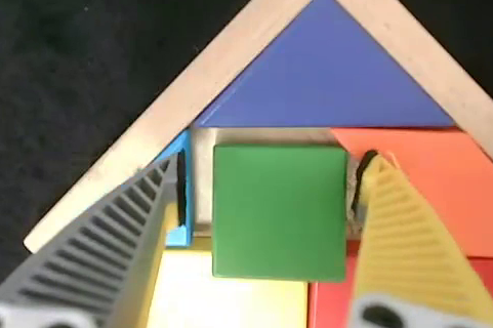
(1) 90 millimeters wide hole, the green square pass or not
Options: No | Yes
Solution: Yes
